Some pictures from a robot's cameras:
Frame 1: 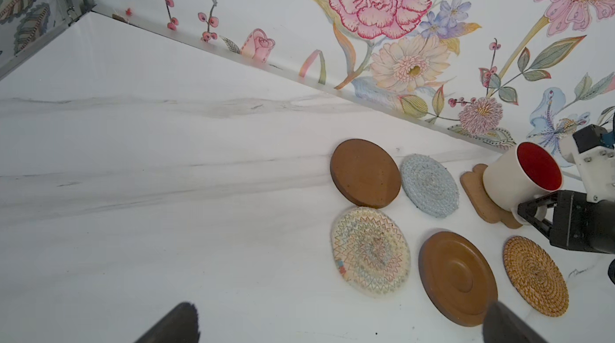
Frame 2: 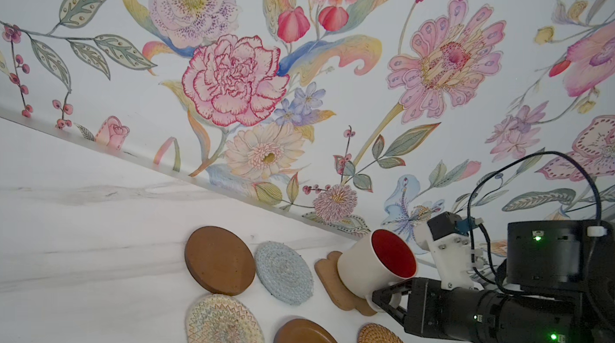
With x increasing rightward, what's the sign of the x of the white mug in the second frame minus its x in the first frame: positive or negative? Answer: Negative
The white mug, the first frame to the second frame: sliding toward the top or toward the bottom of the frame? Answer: Toward the bottom
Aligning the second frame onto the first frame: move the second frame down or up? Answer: Up
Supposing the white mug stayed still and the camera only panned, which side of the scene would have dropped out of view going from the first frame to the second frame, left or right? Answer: Left
